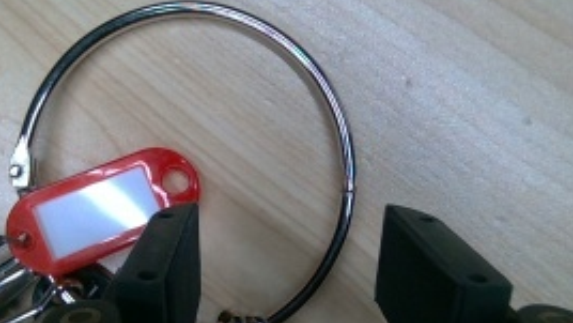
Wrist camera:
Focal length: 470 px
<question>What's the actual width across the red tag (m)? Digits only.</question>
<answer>0.020</answer>
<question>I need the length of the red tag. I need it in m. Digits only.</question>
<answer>0.046</answer>
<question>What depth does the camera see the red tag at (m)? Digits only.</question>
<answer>0.112</answer>
